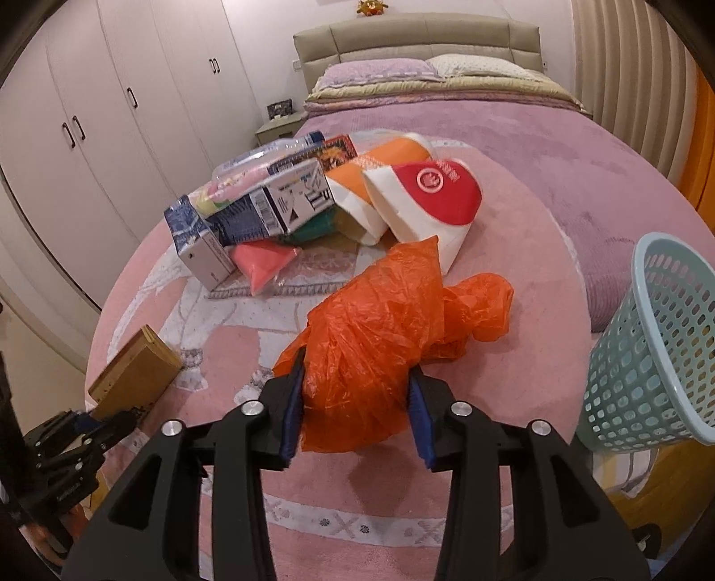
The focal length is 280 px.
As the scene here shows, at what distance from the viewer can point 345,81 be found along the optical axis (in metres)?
1.240

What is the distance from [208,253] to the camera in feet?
0.714

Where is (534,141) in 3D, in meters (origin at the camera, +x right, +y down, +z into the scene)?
(0.628, -0.524, 0.719)

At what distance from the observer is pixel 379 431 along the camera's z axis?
103 mm

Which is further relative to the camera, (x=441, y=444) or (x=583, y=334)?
(x=583, y=334)

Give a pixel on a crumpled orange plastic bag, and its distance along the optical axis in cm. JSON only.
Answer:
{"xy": [393, 322], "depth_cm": 10.6}

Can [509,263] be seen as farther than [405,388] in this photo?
Yes

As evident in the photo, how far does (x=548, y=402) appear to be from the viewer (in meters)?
0.119

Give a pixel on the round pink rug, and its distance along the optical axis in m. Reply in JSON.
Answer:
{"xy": [532, 357], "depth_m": 0.138}

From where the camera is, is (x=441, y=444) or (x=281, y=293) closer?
(x=441, y=444)

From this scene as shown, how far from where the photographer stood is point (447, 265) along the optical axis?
189 millimetres

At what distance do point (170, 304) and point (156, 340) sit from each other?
85mm

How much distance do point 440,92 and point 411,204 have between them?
145.8 cm

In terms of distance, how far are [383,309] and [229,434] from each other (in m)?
0.073

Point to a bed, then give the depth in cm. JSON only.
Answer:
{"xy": [491, 133], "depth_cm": 78.4}

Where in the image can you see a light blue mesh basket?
(647, 357)

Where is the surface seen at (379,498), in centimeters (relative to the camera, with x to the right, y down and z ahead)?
(1.2, 10.5, 10.9)

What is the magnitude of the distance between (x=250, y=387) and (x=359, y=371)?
4.17 inches

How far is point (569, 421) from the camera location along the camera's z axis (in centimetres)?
10.9

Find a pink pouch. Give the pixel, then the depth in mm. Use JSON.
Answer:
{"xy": [264, 259], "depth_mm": 213}

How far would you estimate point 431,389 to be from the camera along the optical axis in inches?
3.48

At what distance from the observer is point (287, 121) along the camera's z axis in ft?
5.784
